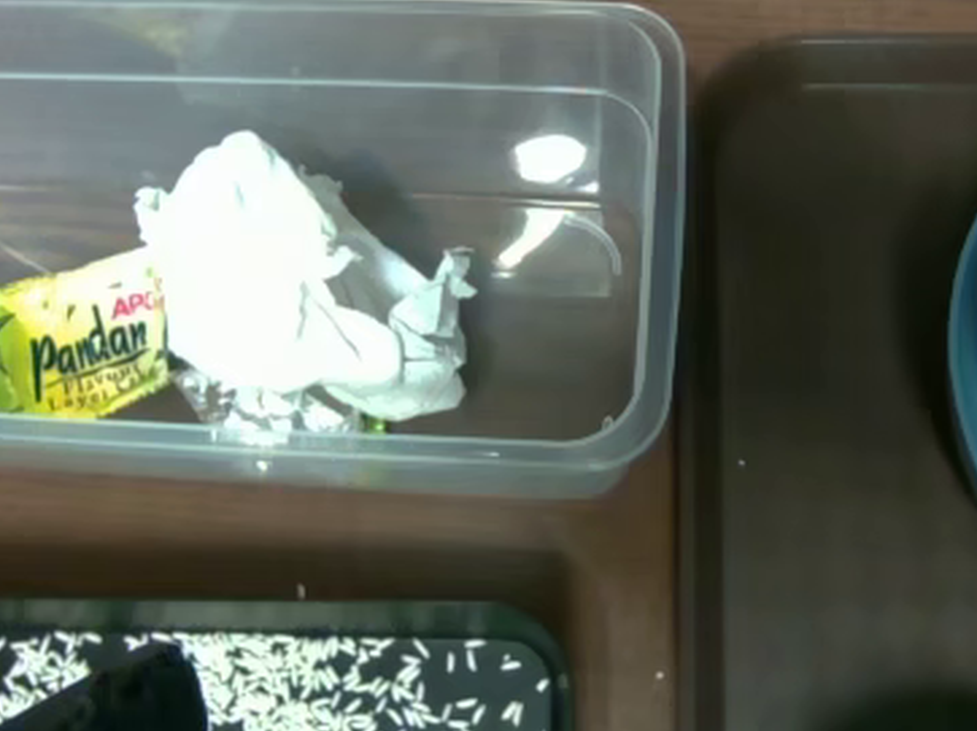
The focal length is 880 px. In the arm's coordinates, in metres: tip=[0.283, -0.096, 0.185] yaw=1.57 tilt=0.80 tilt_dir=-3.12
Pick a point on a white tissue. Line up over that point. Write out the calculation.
White tissue: pixel (300, 308)
Spot straight below the gripper: (605, 686)
Gap right in the picture ≈ -0.087 m
Gap up in the picture ≈ 0.103 m
Picture right, in the arm's axes = (cos(yaw), sin(yaw)) = (cos(1.57), sin(1.57)) = (0.001, 1.000)
Picture up, in the arm's axes = (-sin(yaw), cos(yaw)) = (-1.000, 0.001)
Move = gap right × picture right + gap up × picture up = -0.087 × (0.001, 1.000) + 0.103 × (-1.000, 0.001) = (-0.103, -0.087) m
Goal = tip + move = (0.283, -0.096) + (-0.103, -0.087) = (0.180, -0.183) m
Length of the move = √((-0.103)² + (-0.087)²) = 0.135 m
Lined up before moving (within 0.02 m)? 0.135 ≥ 0.02, so no
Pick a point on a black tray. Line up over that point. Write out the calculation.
Black tray: pixel (859, 589)
Spot straight below the gripper: (605, 686)
Gap right in the picture ≈ 0.081 m
Gap up in the picture ≈ 0.030 m
Picture right, in the arm's axes = (cos(yaw), sin(yaw)) = (cos(1.57), sin(1.57)) = (0.001, 1.000)
Picture up, in the arm's axes = (-sin(yaw), cos(yaw)) = (-1.000, 0.001)
Move = gap right × picture right + gap up × picture up = 0.081 × (0.001, 1.000) + 0.030 × (-1.000, 0.001) = (-0.030, 0.081) m
Goal = tip + move = (0.283, -0.096) + (-0.030, 0.081) = (0.253, -0.015) m
Length of the move = √((-0.030)² + 0.081²) = 0.086 m
Lined up before moving (within 0.02 m)? 0.086 ≥ 0.02, so no
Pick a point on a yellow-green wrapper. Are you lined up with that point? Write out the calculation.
Yellow-green wrapper: pixel (66, 330)
Spot straight below the gripper: (605, 686)
Gap right in the picture ≈ -0.191 m
Gap up in the picture ≈ 0.118 m
Picture right, in the arm's axes = (cos(yaw), sin(yaw)) = (cos(1.57), sin(1.57)) = (0.001, 1.000)
Picture up, in the arm's axes = (-sin(yaw), cos(yaw)) = (-1.000, 0.001)
Move = gap right × picture right + gap up × picture up = -0.191 × (0.001, 1.000) + 0.118 × (-1.000, 0.001) = (-0.118, -0.191) m
Goal = tip + move = (0.283, -0.096) + (-0.118, -0.191) = (0.165, -0.287) m
Length of the move = √((-0.118)² + (-0.191)²) = 0.225 m
Lined up (within 0.02 m)? 0.225 ≥ 0.02, so no
